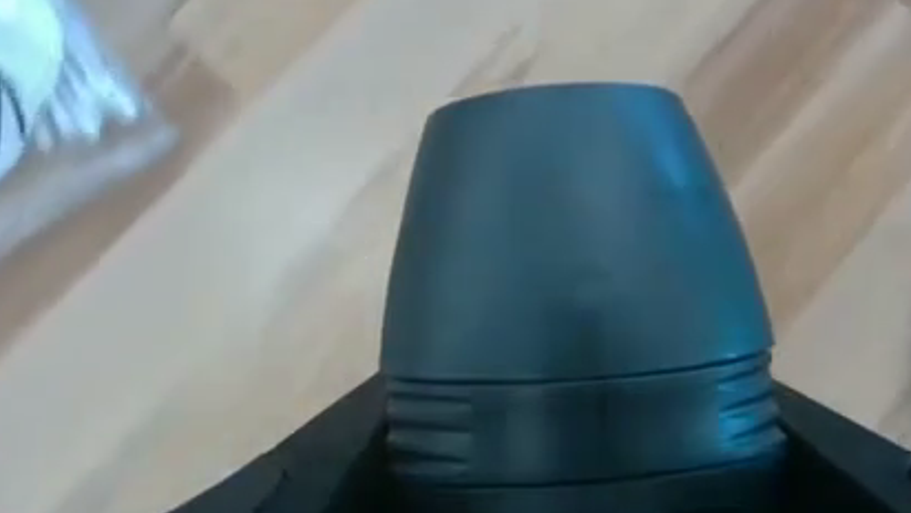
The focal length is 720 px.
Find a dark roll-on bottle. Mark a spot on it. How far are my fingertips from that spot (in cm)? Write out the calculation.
Where the fingertips would meet: at (577, 397), depth ≈ 11.0 cm
Dark roll-on bottle: at (587, 432), depth ≈ 7.3 cm
Forward = object depth - fingertip depth = 7.3 - 11.0 = -3.7 cm
Right of the fingertips ≈ -0.2 cm
Down from the fingertips ≈ -0.3 cm
Distance = √(forward² + right² + down²) = √((-3.7)² + (-0.2)² + (-0.3)²) = 3.7 cm
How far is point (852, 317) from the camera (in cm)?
23.6
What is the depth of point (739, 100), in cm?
23.8
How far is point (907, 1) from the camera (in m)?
0.246
